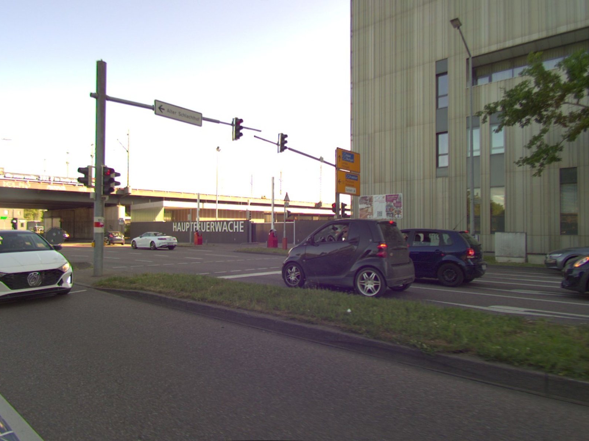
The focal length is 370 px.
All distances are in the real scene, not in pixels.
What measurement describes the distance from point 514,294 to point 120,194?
51611mm

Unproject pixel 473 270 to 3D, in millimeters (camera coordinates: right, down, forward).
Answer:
(4229, 1148, 9070)

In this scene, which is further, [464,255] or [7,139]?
[7,139]

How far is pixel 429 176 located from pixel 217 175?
102 ft

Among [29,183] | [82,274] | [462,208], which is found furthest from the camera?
[29,183]

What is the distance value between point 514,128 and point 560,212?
536 centimetres

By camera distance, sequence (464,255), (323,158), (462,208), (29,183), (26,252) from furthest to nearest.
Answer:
1. (29,183)
2. (462,208)
3. (323,158)
4. (464,255)
5. (26,252)

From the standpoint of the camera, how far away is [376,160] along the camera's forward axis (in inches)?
1107

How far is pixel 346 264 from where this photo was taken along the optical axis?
7.51m

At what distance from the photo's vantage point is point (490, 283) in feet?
32.4

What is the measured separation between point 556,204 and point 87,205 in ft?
186

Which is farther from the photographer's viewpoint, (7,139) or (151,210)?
(151,210)

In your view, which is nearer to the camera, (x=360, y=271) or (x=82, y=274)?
(x=360, y=271)

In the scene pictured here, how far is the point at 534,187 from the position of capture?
22320 mm

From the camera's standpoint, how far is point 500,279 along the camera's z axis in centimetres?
1083

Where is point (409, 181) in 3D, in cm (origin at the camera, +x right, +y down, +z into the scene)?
(803, -271, 2663)

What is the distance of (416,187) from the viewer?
26.3 metres

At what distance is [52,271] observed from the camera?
26.1ft

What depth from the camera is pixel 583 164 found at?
69.0ft

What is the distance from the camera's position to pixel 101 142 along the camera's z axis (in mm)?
10342

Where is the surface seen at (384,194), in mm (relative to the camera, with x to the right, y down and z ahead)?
(6563, -1899, 27720)

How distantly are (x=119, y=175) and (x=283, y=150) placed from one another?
8151 millimetres

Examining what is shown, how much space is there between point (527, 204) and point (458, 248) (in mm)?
16470
